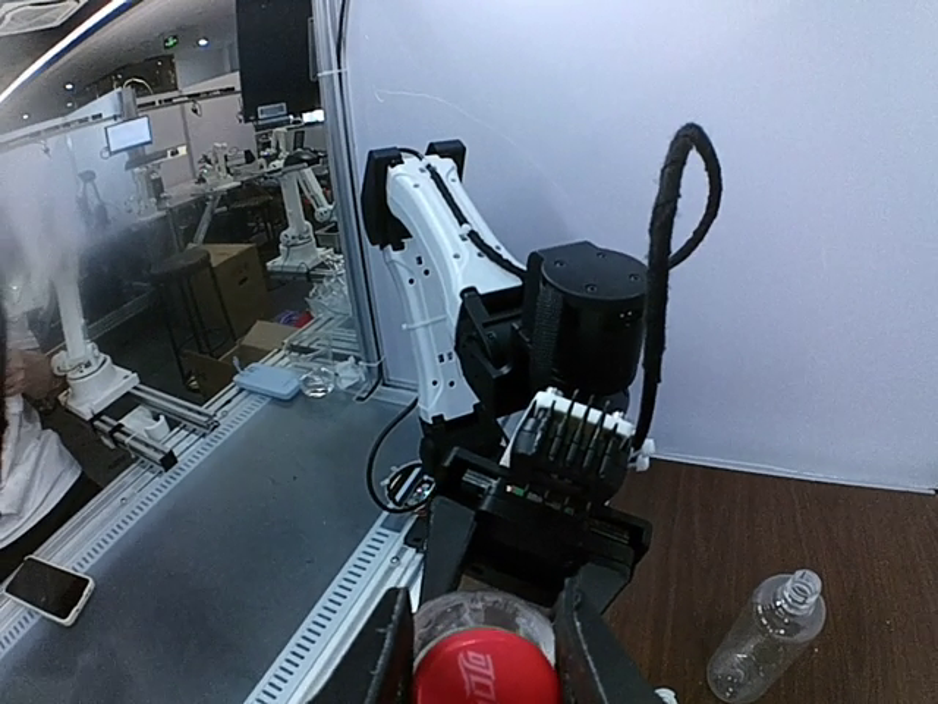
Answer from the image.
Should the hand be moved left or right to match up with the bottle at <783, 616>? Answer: Right.
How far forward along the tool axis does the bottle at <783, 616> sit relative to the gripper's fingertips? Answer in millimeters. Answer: 123 mm.
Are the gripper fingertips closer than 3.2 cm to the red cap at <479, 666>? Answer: Yep.
